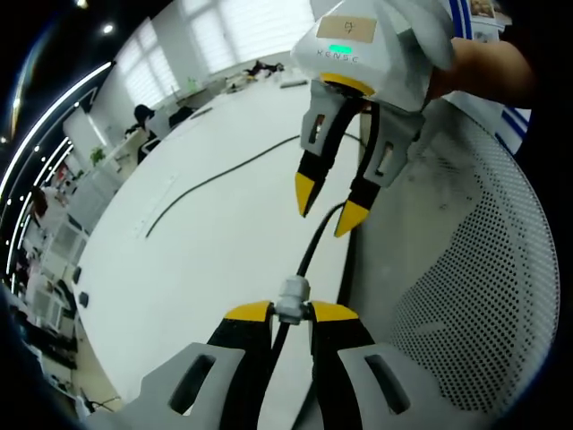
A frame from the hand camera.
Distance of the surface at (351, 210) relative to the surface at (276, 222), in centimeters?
21.9 cm
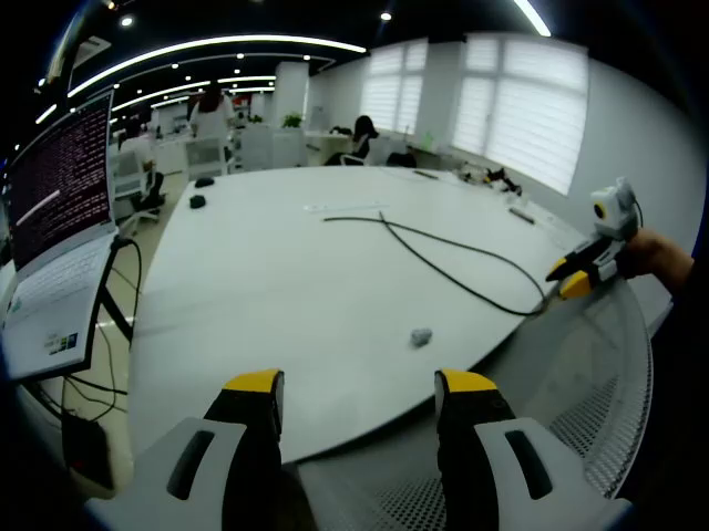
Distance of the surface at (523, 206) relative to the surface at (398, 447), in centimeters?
165.6 cm
